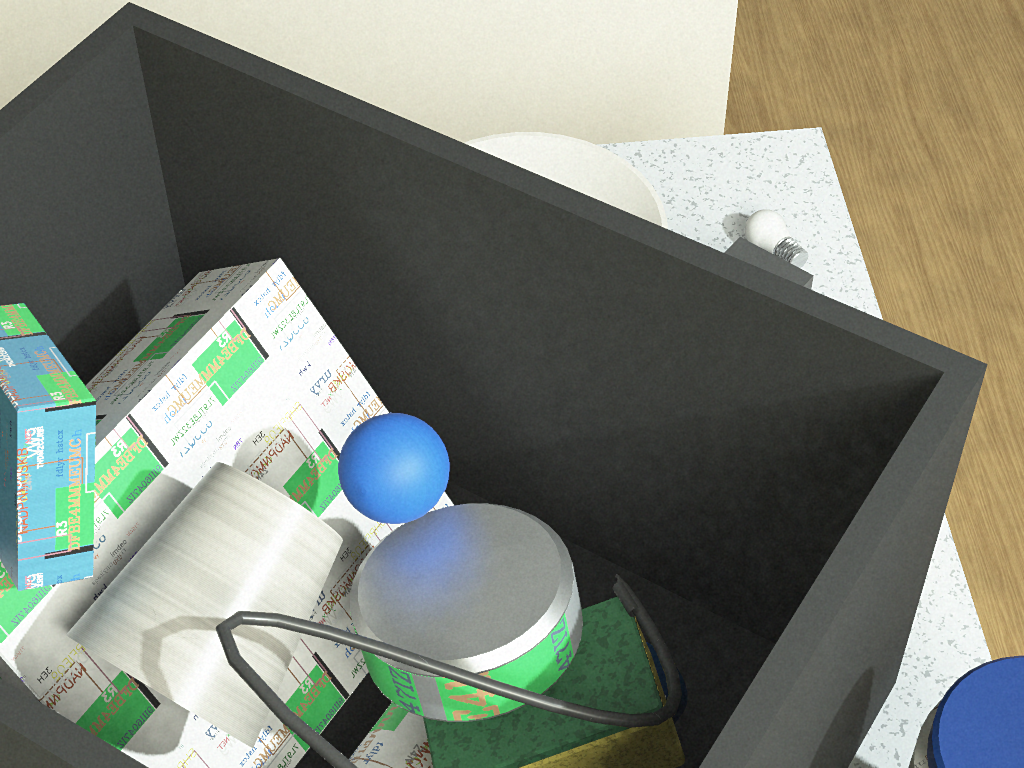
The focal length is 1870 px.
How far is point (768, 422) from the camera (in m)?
0.751
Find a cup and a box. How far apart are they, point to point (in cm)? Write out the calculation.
Cup: at (204, 586), depth ≈ 66.5 cm
Box: at (43, 458), depth ≈ 64.8 cm
Offset in the image plane ≈ 7.0 cm
Depth offset = 66.5 - 64.8 = 1.7 cm
Distance = √(offset in the image plane² + depth offset²) = √(7.0² + 1.7²) = 7.2 cm
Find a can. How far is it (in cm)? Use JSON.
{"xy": [468, 608], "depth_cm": 68.5}
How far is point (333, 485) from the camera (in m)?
0.800
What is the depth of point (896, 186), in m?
2.211
